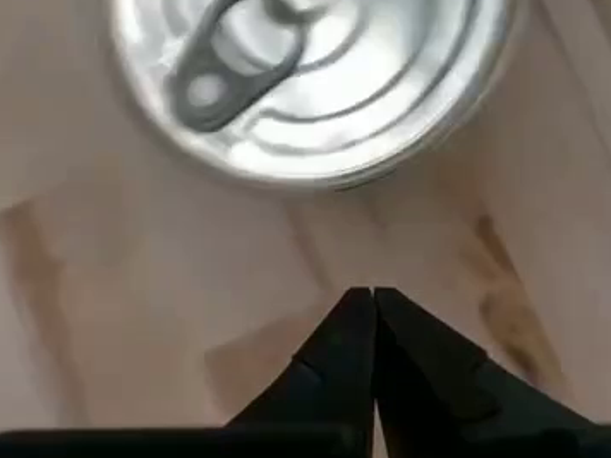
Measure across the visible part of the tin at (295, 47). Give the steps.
Real size ≈ 10.8 cm
Edges: (115, 47), (508, 47)
Size in the image = 508 − 115 = 393 px
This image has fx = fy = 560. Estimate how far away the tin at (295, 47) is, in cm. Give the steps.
Depth = focal length × real size / size in the image = 560 × 10.8 / 393 = 15.4 cm
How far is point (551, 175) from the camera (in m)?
0.14
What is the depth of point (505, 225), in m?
0.14
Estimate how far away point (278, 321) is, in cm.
15.2
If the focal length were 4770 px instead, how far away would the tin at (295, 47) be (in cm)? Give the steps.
Depth = focal length × real size / size in the image = 4770 × 10.8 / 393 = 131.1 cm
